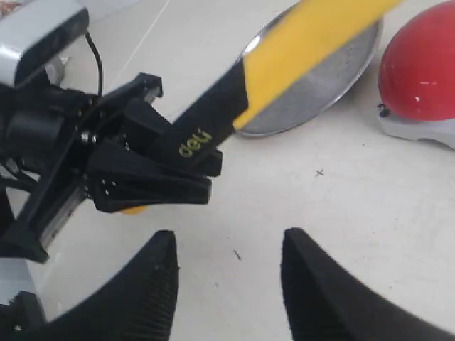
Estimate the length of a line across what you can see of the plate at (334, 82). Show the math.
True span ≈ 14.3 cm
Opposite edges: (256, 136), (378, 45)
Apparent span = √((378 - 256)² + (136 - 45)²) = 152 px
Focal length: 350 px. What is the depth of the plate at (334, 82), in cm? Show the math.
Depth = focal length · true span / apparent span = 350 · 14.3 / 152 = 32.9 cm
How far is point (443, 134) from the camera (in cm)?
23.2
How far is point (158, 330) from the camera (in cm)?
9.2
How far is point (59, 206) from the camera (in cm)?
20.3
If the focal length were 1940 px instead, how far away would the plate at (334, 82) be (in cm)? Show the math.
Depth = focal length · true span / apparent span = 1940 · 14.3 / 152 = 182.5 cm
